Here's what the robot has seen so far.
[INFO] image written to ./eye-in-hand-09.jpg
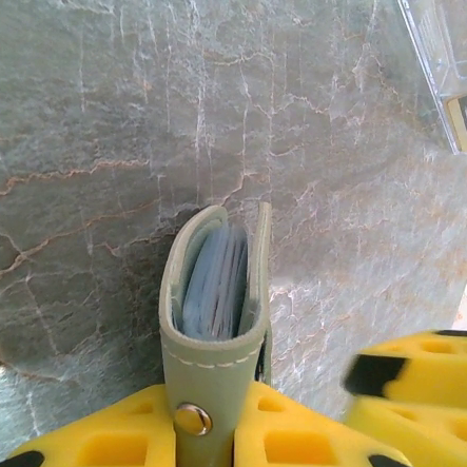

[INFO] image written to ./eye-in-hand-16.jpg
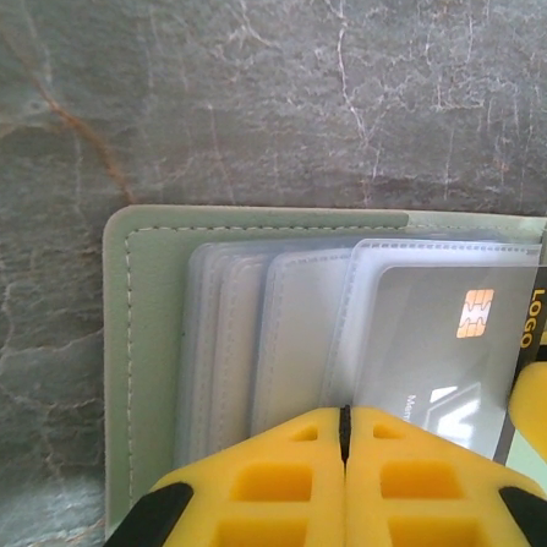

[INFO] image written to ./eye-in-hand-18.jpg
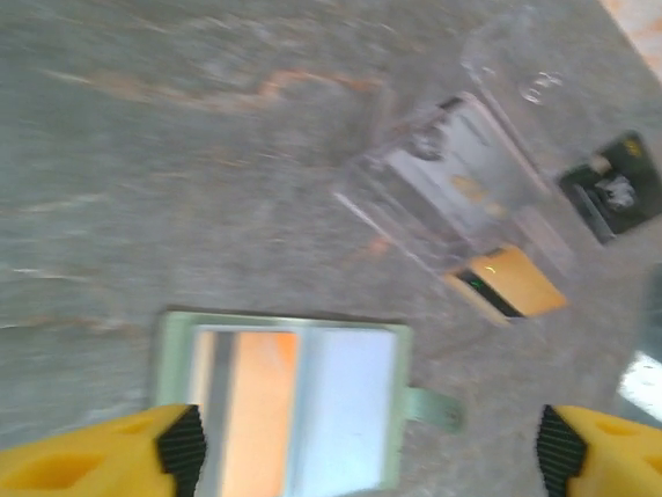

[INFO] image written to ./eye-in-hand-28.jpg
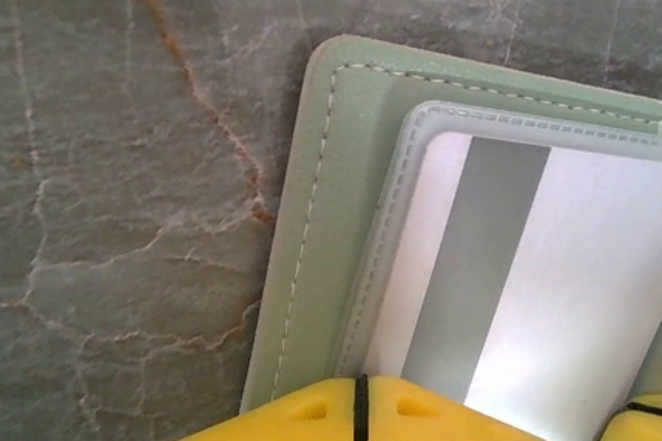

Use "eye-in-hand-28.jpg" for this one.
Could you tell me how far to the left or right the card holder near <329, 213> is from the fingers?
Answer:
0.004 metres to the left
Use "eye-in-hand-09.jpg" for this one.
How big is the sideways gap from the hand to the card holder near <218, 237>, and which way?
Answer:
0.004 metres to the right
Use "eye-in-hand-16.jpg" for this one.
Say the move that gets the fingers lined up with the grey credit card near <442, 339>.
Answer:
0.021 metres to the right; 0.011 metres up
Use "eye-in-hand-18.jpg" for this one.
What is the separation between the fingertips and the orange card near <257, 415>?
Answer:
0.153 metres
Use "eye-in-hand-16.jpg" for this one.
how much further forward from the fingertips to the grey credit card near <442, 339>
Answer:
0.016 metres
